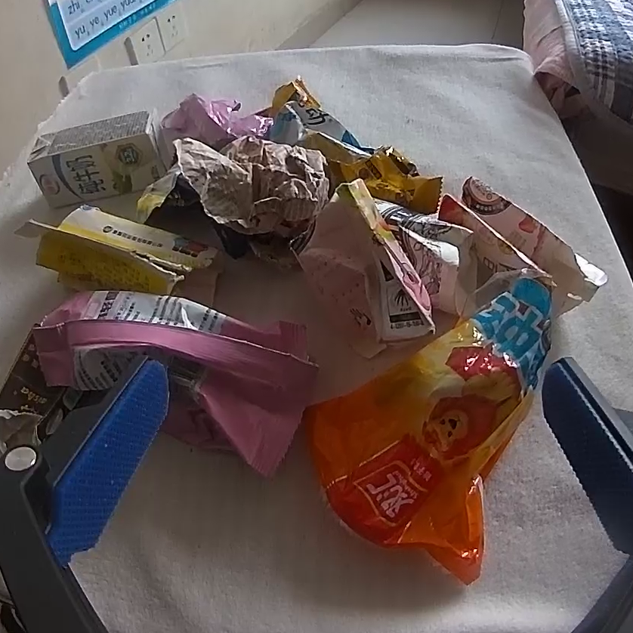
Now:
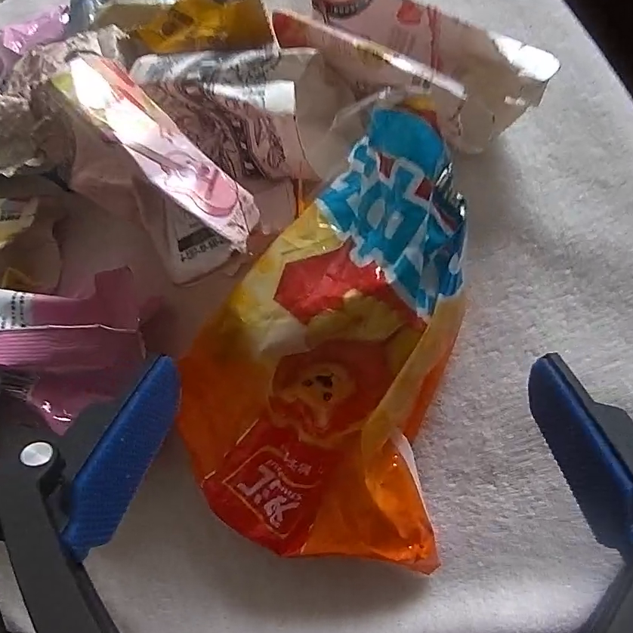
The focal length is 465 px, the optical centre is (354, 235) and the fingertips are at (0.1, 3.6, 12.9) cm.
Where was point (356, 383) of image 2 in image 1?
[469, 429]
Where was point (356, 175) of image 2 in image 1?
[497, 311]
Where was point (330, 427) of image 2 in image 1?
[449, 453]
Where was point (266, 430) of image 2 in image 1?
[401, 449]
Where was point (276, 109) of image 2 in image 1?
[448, 260]
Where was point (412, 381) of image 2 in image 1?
[504, 434]
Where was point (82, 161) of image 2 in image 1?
[318, 242]
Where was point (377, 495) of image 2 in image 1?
[466, 504]
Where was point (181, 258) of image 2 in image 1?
[390, 326]
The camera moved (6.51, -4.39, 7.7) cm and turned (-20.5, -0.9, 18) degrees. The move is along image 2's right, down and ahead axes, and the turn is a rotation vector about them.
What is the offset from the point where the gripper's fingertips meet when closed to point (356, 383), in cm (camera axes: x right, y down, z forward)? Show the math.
Match in image 1: (469, 429)
Lens distortion: too large to triangulate
Depth: about 11.7 cm
Right of the camera: about 0.0 cm
Down from the camera: about 3.9 cm
From the fingertips = (right, down, depth) - fingertips = (0.0, 3.9, 11.7) - (0.1, 3.6, 12.9) = (-0.1, 0.3, -1.2) cm
If I closed now, would that point be between the fingertips? yes
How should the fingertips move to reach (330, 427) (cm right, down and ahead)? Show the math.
Match in image 1: (449, 453)
Lens distortion: noticeable, but triangulation still works here
Corrected for the turn = (449, 453) rotated by (20.5, 0.9, -18) degrees = (482, 239)
Parallax in y = 239 - 427 = -188 px
Pixels from centre = 239 - 235 = 4 px
Depth = (focal length * move down - pixels from centre * move ahead) / parallax = (465 * (-4.39) - 4 * 7.7) / (-188) = (-2041.35 - 30.8) / (-188) = -2072.15 / (-188) = 11.0 cm
Right of the camera: about -0.6 cm
Down from the camera: about 4.9 cm
From the fingertips = (right, down, depth) - fingertips = (-0.6, 4.9, 11.0) - (0.1, 3.6, 12.9) = (-0.7, 1.3, -1.9) cm
If I closed now, would that point be between the fingertips? yes
